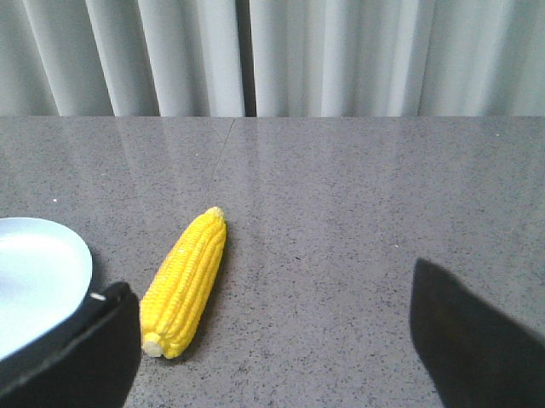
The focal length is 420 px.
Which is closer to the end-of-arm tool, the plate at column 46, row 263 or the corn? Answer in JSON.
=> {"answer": "corn"}
